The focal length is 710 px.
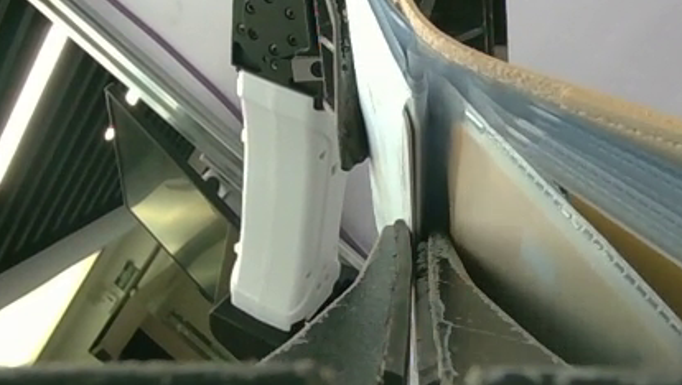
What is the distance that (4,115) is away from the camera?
340.6 cm

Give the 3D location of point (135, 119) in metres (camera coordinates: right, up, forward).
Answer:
(-0.194, 0.071, 0.709)

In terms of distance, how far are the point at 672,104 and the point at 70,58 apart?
11.027 ft

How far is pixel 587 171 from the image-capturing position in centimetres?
11.4

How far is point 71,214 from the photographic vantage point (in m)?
4.626

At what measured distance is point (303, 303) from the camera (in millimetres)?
466

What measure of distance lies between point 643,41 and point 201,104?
0.490 metres

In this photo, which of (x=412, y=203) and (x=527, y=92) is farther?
(x=412, y=203)

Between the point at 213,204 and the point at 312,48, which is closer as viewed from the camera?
the point at 312,48

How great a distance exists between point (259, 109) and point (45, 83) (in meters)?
3.404

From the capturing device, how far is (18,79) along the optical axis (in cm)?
331.9

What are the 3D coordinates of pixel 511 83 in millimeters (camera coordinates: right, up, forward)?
(29, 19, 119)

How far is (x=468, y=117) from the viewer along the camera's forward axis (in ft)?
0.417

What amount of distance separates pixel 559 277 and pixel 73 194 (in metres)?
4.649

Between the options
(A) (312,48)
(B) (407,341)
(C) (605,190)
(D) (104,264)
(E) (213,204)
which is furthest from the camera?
(D) (104,264)

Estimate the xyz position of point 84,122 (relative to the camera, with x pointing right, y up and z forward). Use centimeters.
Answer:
(-138.0, 38.7, 405.0)

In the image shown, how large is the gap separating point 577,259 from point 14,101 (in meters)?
3.627

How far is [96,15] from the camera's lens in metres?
0.850

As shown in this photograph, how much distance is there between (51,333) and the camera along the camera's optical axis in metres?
4.557

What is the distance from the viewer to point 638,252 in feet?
0.368

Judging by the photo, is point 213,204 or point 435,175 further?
point 213,204

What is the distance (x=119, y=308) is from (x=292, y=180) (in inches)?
181.07

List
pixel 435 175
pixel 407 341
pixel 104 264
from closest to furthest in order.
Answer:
pixel 407 341, pixel 435 175, pixel 104 264
